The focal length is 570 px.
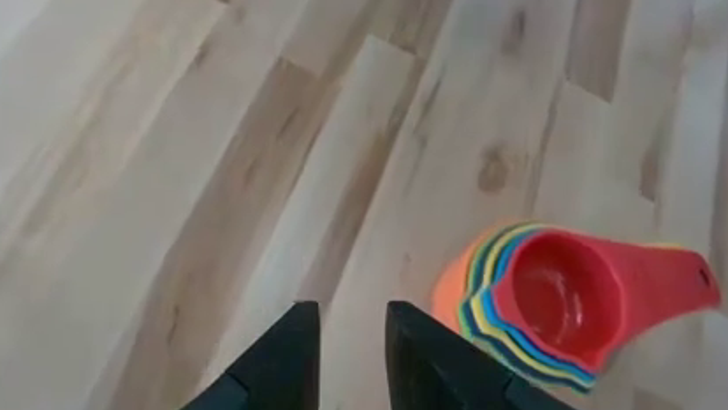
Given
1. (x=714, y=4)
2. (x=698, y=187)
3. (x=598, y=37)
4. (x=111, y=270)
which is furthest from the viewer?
(x=714, y=4)

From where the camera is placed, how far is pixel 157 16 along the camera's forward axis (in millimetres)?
340

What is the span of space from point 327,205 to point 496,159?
11.9cm

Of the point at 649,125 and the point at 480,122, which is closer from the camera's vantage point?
the point at 480,122

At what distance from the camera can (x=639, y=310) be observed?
0.885 feet

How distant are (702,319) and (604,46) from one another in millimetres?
206

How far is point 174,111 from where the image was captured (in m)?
0.318

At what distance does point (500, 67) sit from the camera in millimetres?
407

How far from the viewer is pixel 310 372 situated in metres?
0.078

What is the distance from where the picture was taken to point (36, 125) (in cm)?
29.0

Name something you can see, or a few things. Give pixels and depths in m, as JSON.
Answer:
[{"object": "table", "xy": [94, 173], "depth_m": 0.290}]

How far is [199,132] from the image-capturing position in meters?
0.318

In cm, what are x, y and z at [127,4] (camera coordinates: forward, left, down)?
(33.7, 14.4, -12.2)

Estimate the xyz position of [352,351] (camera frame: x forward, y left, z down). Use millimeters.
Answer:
(295, 7, 76)

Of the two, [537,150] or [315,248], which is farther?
[537,150]

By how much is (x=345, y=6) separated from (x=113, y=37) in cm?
15.2

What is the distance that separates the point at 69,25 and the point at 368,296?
0.762 ft

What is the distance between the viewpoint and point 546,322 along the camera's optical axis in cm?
27.5
